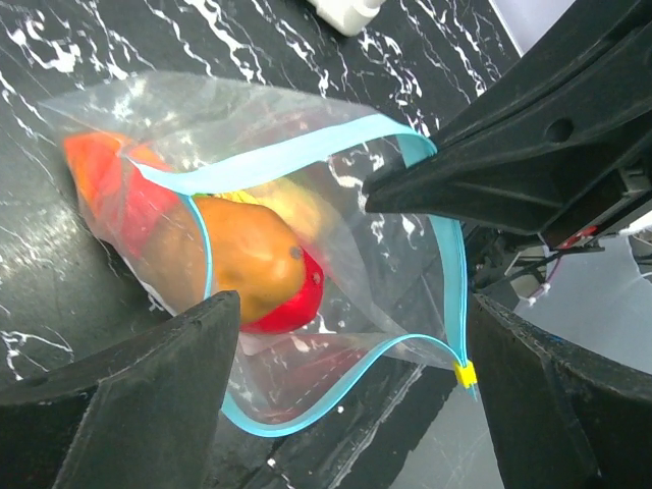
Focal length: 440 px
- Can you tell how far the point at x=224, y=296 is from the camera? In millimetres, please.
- Approximately 138 mm.
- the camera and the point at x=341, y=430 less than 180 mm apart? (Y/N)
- N.
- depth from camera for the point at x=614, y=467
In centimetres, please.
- Approximately 6.1 cm.
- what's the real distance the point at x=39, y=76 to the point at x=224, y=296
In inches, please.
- Approximately 11.8 in.
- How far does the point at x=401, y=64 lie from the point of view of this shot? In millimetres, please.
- Approximately 513 mm.
